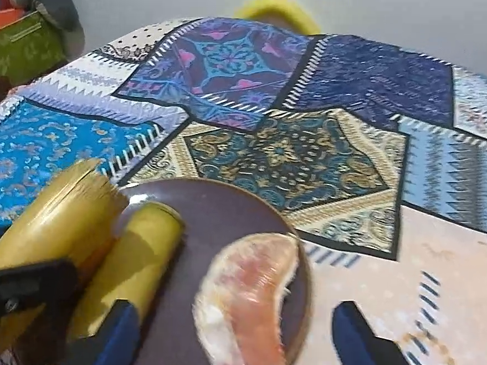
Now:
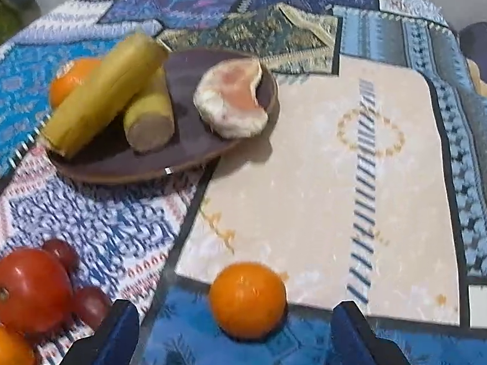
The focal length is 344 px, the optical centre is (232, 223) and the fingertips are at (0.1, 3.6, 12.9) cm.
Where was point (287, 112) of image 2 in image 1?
[322, 326]
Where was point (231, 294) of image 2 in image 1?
out of view
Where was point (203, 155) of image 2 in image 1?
out of view
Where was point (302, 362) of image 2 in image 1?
out of view
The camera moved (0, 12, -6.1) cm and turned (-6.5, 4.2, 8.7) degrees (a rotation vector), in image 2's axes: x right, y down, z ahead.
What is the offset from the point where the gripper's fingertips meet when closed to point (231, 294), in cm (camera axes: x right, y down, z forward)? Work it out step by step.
Match in image 1: out of view, so can't triangulate
Depth by eye ≈ 15.3 cm
Right of the camera = (x − centre x) × depth / focal length = (231 − 232) × 15.3 / 344 = 0.0 cm
Down from the camera = (y − centre y) × depth / focal length = (294 − 223) × 15.3 / 344 = 3.2 cm
From the fingertips = (right, down, depth) − fingertips = (0.0, 3.2, 15.3) − (0.1, 3.6, 12.9) = (-0.1, -0.4, 2.4) cm
Between the fingers? no
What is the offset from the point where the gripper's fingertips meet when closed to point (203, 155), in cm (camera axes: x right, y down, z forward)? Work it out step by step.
Match in image 1: out of view, so can't triangulate
Depth by eye ≈ 21.2 cm
Right of the camera = (x − centre x) × depth / focal length = (203 − 232) × 21.2 / 344 = -1.8 cm
Down from the camera = (y − centre y) × depth / focal length = (155 − 223) × 21.2 / 344 = -4.2 cm
From the fingertips = (right, down, depth) − fingertips = (-1.8, -4.2, 21.2) − (0.1, 3.6, 12.9) = (-1.9, -7.8, 8.3) cm
Between the fingers? no
